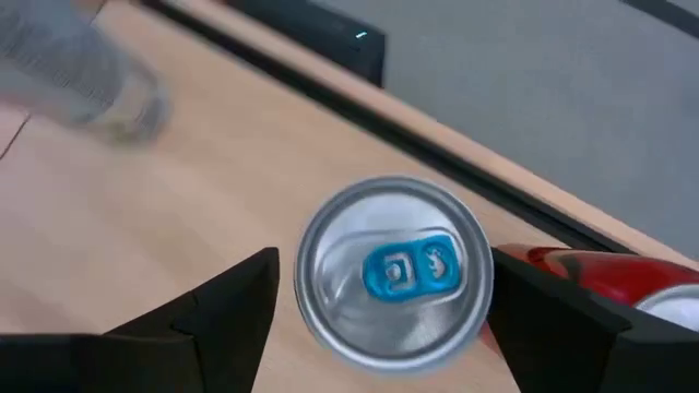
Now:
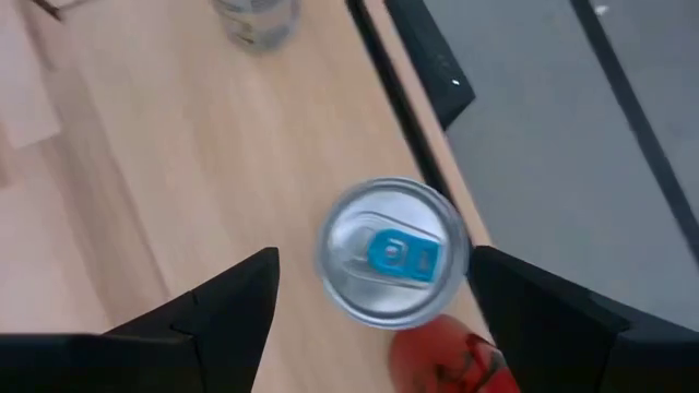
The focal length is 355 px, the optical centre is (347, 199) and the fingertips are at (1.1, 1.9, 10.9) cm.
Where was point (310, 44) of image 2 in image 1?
[190, 98]
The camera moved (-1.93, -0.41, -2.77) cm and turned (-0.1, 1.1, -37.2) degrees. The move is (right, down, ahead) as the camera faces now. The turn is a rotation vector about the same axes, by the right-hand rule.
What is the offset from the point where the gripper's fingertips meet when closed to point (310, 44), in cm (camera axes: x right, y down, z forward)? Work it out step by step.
In image 1: (190, 98)
Lens distortion: small
Corrected for the turn = (190, 98) rotated by (0.1, -1.1, 37.2) degrees = (276, 20)
Shift in x = 276 − 310 = -34 px
Pixels from centre = 276 − 347 = -71 px
Depth = (focal length × move right − pixels from centre × move ahead) ÷ shift = (355 × (-1.93) − (-71) × (-2.77)) ÷ (-34) = (-685.15 − 196.67) ÷ (-34) = -881.82 ÷ (-34) = 25.9 cm
Right of the camera = (x − centre x) × depth ÷ focal length = (310 − 347) × 25.9 ÷ 355 = -2.7 cm
Down from the camera = (y − centre y) × depth ÷ focal length = (44 − 199) × 25.9 ÷ 355 = -11.3 cm
From the fingertips = (right, down, depth) − fingertips = (-2.7, -11.3, 25.9) − (1.1, 1.9, 10.9) = (-3.8, -13.2, 15.0) cm
Is that point where the fingertips would close? no
